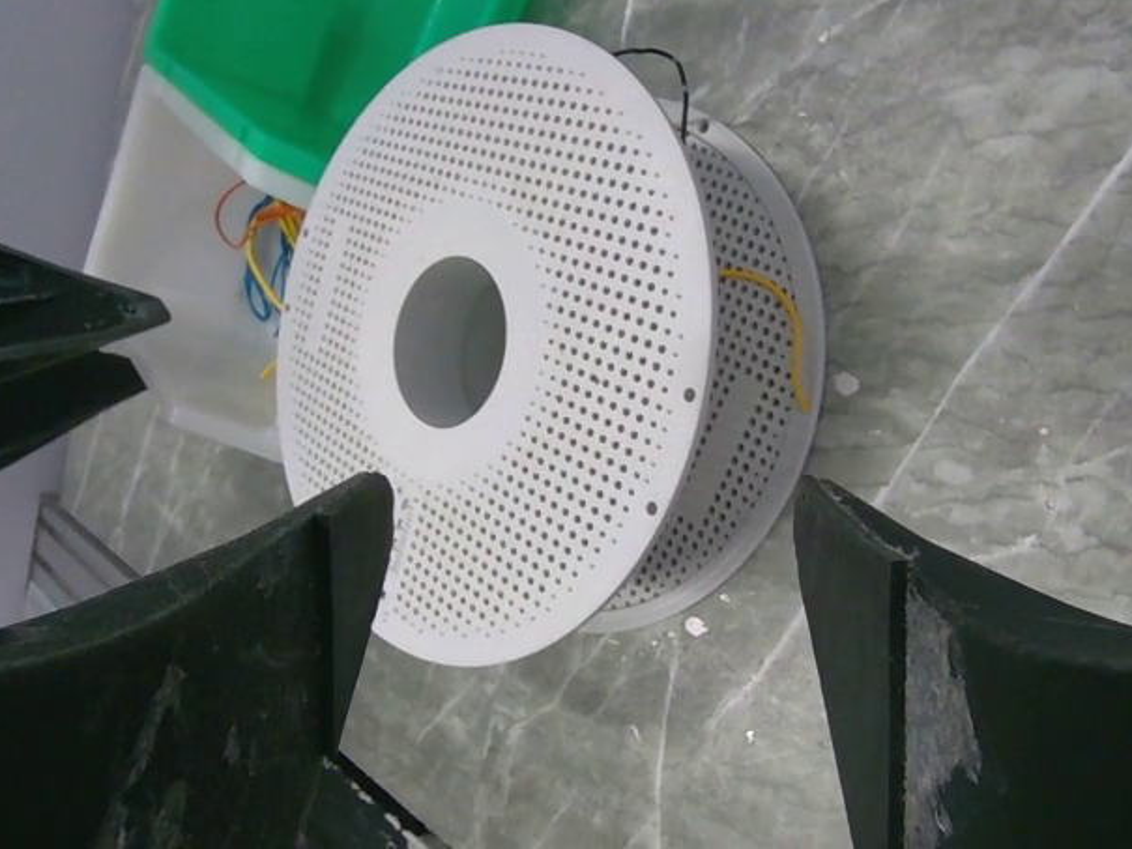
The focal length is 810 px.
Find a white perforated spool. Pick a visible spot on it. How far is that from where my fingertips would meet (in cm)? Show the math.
Where the fingertips would meet: pixel (591, 498), depth ≈ 14.9 cm
White perforated spool: pixel (511, 167), depth ≈ 24.3 cm
Ahead = object depth - fingertip depth = 24.3 - 14.9 = 9.4 cm
Right of the fingertips ≈ -2.7 cm
Down from the fingertips ≈ -8.7 cm
Straight-line distance = sqrt(ahead^2 + right^2 + down^2) = sqrt(9.4^2 + (-2.7)^2 + (-8.7)^2) = 13.1 cm
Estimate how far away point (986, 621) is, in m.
0.078
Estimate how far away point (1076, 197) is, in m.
0.209
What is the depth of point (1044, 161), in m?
0.214
